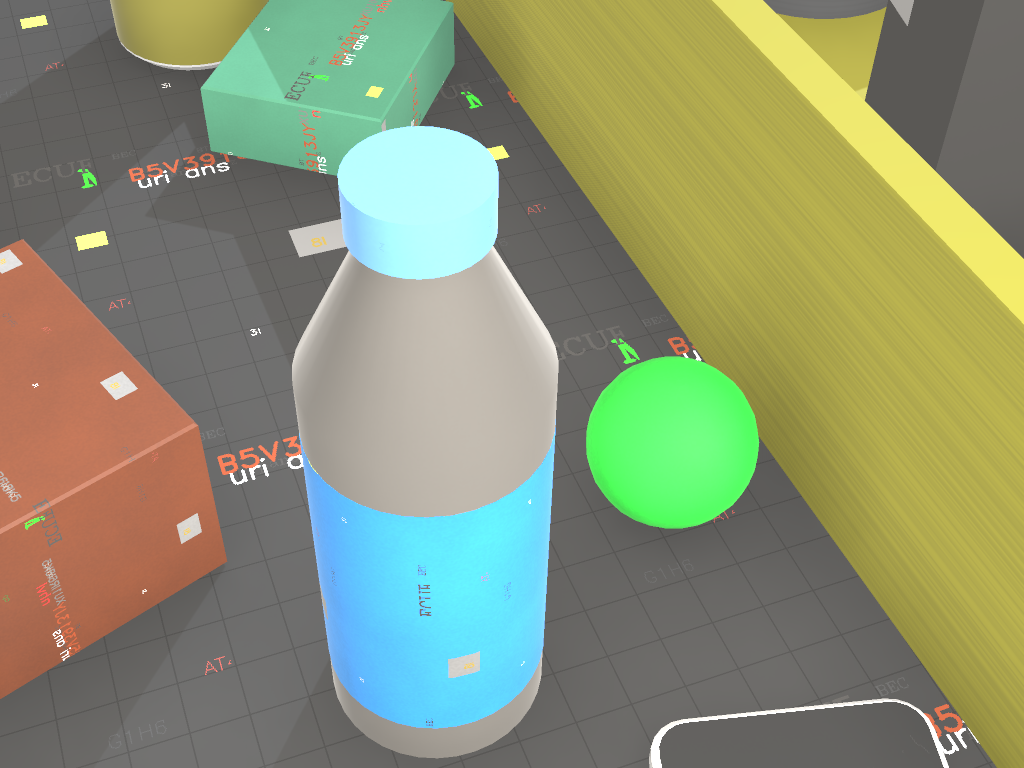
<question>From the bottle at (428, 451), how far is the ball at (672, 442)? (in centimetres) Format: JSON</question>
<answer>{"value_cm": 11.9}</answer>
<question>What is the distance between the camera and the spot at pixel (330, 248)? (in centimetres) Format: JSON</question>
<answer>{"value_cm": 50.2}</answer>
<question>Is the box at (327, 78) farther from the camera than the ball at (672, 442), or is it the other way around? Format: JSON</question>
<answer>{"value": "box"}</answer>
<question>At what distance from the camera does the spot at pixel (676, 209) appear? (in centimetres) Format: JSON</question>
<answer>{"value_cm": 45.4}</answer>
